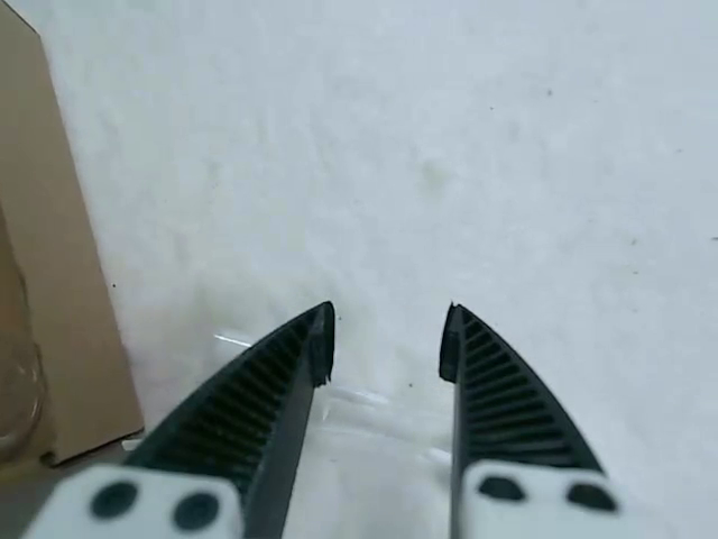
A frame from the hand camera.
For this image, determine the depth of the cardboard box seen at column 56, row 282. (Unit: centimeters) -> Roughly 15.8cm
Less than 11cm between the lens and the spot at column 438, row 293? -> Nope
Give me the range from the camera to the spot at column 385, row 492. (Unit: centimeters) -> Roughly 17.3cm
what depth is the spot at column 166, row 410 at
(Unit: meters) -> Roughly 0.180m
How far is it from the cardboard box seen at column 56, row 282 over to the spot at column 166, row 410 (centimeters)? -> Roughly 5.7cm
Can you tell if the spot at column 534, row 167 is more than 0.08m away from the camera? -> Yep
